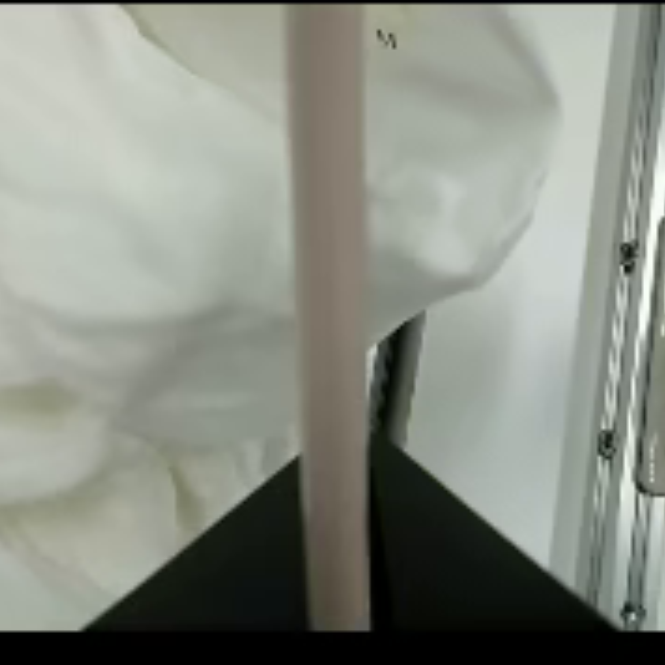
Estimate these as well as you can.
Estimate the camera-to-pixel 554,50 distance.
About 325 millimetres.
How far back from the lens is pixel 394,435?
About 285 millimetres.
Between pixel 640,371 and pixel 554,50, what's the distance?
About 120 millimetres.
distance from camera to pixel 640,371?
About 310 millimetres.
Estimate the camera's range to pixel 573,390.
About 312 millimetres.
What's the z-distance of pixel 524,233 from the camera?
About 310 millimetres.
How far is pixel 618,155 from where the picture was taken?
About 331 millimetres.
